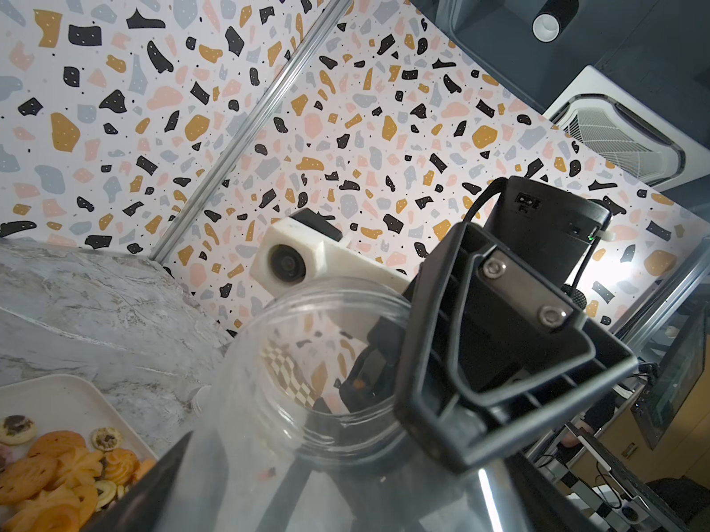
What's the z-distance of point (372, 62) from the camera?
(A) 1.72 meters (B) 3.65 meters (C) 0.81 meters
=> (C)
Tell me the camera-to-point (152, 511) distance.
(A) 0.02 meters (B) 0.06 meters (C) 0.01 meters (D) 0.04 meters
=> (B)
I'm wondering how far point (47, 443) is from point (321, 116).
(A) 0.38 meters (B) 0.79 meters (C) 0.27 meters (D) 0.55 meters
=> (B)
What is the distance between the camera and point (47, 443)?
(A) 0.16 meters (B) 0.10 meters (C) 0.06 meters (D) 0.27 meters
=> (D)
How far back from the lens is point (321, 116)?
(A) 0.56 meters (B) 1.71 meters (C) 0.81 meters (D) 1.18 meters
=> (C)
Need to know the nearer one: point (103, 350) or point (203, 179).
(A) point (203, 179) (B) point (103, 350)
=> (B)
